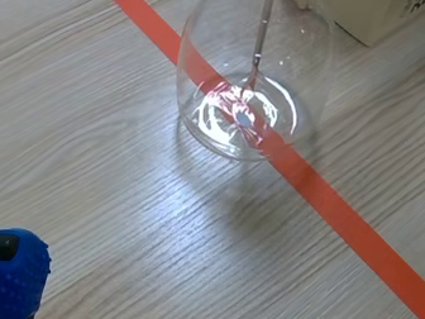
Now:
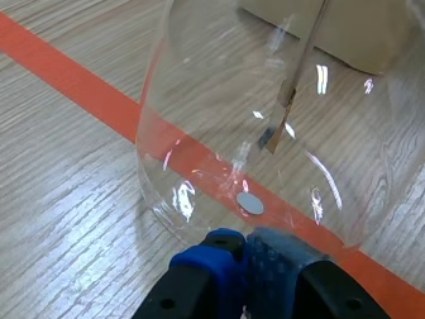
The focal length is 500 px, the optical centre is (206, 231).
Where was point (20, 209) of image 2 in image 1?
[118, 106]
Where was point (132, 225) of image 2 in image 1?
[174, 122]
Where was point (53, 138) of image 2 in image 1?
[142, 68]
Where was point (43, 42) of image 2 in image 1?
[147, 5]
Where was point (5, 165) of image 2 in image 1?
[114, 80]
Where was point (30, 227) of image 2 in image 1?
[121, 116]
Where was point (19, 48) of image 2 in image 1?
[133, 8]
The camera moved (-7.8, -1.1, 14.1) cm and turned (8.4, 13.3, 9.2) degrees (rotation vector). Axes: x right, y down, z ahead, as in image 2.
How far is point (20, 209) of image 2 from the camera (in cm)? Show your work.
In image 1: (118, 106)
Lens distortion: small
With the camera's turn undone = (118, 106) rotated by (-8.4, -13.3, -9.2) degrees = (-20, 201)
Shift in x = -20 − 20 = -40 px
Pixels from centre = -20 − 206 = -226 px
Depth = (focal length × move right − pixels from centre × move ahead) / shift = (500 × (-7.8) − (-226) × 14.1) / (-40) = (-3900 − (-3186.6)) / (-40) = -713.4 / (-40) = 17.8 cm
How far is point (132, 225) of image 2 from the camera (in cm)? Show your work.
In image 1: (174, 122)
Lens distortion: small
With the camera's turn undone = (174, 122) rotated by (-8.4, -13.3, -9.2) degrees = (44, 210)
Shift in x = 44 − 132 = -88 px
Pixels from centre = 44 − 206 = -162 px
Depth = (focal length × move right − pixels from centre × move ahead) / shift = (500 × (-7.8) − (-162) × 14.1) / (-88) = (-3900 − (-2284.2)) / (-88) = -1615.8 / (-88) = 18.4 cm
